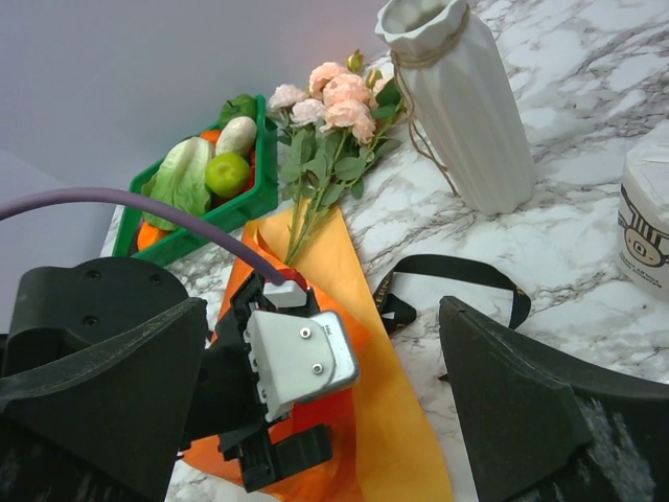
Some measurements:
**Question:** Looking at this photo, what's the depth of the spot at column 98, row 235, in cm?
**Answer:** 100.4 centimetres.

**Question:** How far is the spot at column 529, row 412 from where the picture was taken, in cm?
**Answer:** 7.9 centimetres.

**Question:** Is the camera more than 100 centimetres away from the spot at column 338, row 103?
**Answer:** No.

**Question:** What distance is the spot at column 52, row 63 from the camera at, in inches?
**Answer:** 27.9 inches.

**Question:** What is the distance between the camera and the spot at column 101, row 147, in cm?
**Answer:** 87.7 centimetres.

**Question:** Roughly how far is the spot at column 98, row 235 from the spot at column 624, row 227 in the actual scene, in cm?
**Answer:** 106.5 centimetres.

